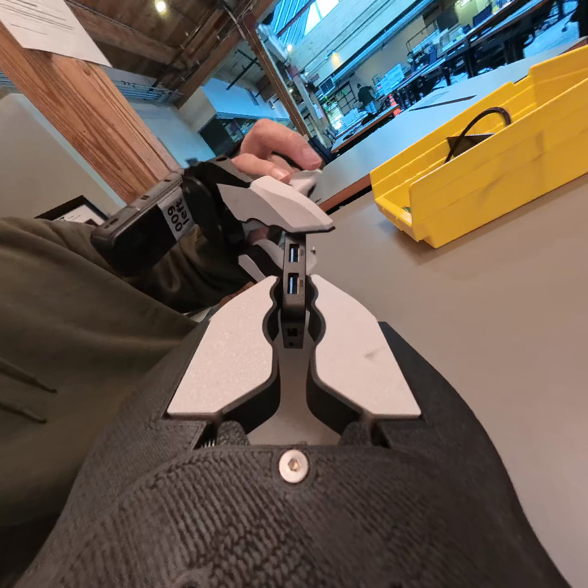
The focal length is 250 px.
* **the surface at column 131, row 47 depth (from camera) (m):** 3.220
* **the surface at column 581, row 348 camera distance (m):** 0.167
* **camera distance the surface at column 32, row 153 minus the surface at column 290, row 397 (m):** 2.205
* **distance camera to the surface at column 15, row 269 (m):** 0.287
* **the surface at column 50, row 249/the surface at column 446, row 9 closer to camera:** surface at column 50, row 249
* **direct distance the surface at column 290, row 397–the surface at column 581, row 348 (m):** 0.245
